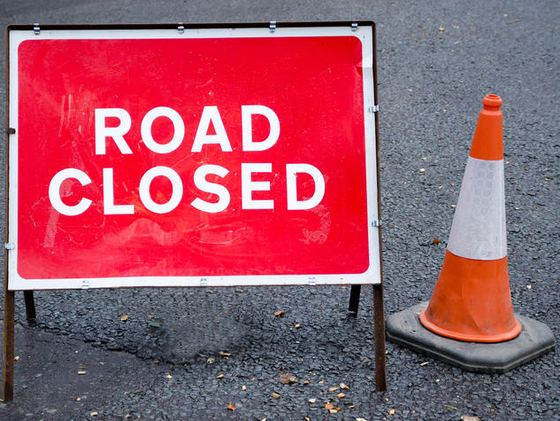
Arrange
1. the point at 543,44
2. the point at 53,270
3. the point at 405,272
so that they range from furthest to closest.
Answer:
1. the point at 543,44
2. the point at 405,272
3. the point at 53,270

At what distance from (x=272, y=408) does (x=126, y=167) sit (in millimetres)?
1405

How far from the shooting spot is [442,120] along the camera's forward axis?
7.28 m

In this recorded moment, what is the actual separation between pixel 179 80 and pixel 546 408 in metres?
2.45

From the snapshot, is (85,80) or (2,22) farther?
(2,22)

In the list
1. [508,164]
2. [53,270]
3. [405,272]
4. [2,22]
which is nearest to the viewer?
[53,270]

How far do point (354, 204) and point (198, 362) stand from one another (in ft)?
3.98

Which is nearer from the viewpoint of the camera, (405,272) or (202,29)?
(202,29)

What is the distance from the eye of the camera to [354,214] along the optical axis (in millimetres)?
3584

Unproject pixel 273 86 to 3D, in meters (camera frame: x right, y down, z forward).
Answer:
(-0.03, -0.64, 3.63)

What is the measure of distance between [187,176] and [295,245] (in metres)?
0.66

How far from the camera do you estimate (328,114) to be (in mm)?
3614

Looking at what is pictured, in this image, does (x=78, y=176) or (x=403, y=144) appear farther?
(x=403, y=144)

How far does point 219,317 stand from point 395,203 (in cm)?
211

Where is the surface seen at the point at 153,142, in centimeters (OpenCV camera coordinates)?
(-65, -35, 361)

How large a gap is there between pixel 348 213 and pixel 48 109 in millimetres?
1608

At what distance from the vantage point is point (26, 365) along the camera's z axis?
380cm

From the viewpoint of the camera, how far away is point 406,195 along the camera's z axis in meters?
5.92

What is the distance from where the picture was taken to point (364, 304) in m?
4.44

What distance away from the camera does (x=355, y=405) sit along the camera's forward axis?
3439mm

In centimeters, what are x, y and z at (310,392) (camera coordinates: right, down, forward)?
(15, 92, 355)

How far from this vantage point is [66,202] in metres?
3.56

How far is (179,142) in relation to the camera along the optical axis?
362cm
